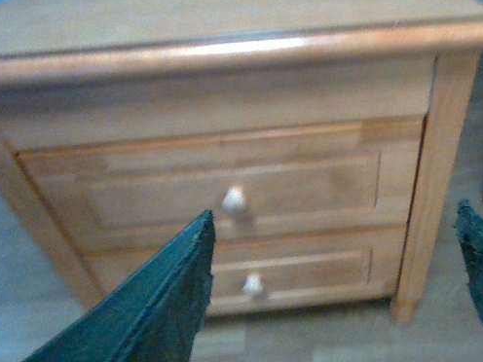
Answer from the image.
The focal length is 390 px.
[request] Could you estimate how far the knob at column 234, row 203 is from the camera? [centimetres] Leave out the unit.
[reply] 40.1
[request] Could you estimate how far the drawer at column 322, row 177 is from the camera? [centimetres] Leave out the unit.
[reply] 40.4
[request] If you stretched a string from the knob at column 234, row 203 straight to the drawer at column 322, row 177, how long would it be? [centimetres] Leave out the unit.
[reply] 9.6
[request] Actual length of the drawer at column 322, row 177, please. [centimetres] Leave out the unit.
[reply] 38.2
